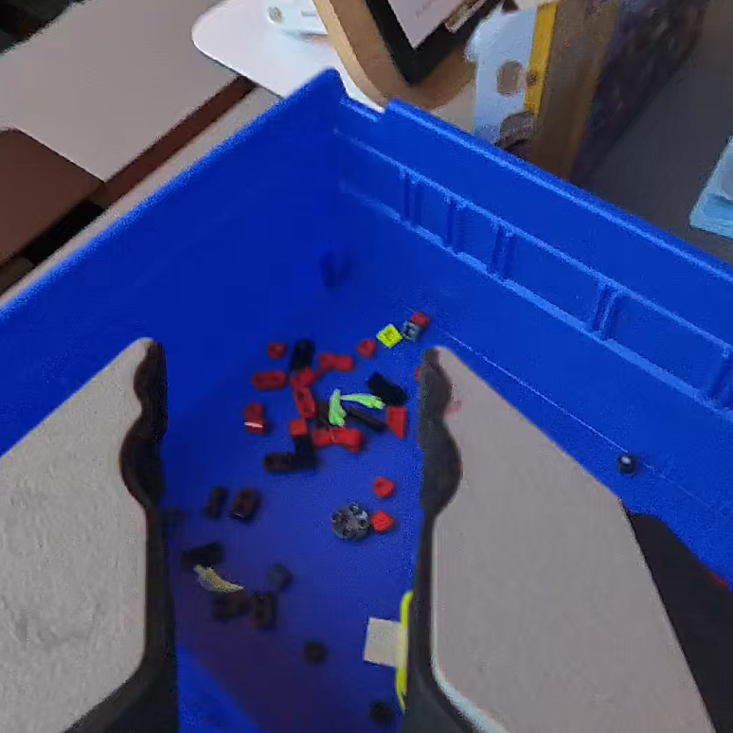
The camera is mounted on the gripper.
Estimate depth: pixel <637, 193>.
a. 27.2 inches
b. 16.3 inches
b.
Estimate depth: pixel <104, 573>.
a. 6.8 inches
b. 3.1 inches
b.
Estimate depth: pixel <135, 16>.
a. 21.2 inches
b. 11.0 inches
a.
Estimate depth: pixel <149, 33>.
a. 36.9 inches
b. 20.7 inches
b.
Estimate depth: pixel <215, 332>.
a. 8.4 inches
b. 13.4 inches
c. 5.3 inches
b.
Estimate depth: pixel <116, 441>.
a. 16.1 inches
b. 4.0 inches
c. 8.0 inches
b.
